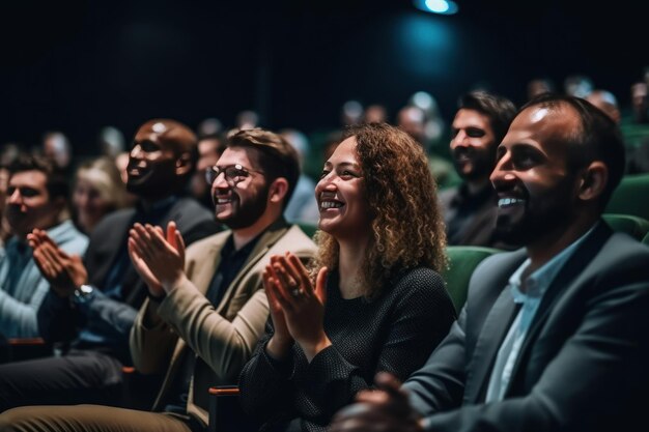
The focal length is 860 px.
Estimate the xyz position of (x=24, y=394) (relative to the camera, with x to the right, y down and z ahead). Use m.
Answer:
(-0.89, 0.53, 2.56)

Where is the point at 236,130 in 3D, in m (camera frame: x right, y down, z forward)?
(-0.27, -0.26, 2.61)

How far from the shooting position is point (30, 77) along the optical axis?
7.68 m

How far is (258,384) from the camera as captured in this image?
73.9 inches

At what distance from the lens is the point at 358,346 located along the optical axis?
1844 millimetres

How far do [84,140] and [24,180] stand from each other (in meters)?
4.86

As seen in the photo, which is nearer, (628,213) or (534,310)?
(534,310)

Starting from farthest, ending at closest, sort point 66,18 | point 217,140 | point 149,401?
1. point 66,18
2. point 217,140
3. point 149,401

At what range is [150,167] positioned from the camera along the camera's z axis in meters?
2.92

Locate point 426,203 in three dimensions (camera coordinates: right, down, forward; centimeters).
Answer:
(24, -3, 204)

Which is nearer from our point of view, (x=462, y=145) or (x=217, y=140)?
(x=462, y=145)

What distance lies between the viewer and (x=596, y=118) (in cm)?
145

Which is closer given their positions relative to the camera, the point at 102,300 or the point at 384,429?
the point at 384,429

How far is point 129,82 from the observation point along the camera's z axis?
8133 millimetres

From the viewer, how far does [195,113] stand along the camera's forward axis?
8.38 metres

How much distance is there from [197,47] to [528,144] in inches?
283

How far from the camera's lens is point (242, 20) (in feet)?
27.3

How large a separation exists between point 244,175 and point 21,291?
1245mm

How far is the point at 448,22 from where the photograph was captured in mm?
8930

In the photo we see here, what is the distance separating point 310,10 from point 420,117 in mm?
2993

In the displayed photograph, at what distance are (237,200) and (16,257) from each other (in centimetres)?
132

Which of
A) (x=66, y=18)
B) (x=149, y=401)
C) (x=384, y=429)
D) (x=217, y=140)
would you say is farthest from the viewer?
(x=66, y=18)

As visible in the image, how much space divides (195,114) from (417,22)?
253 cm
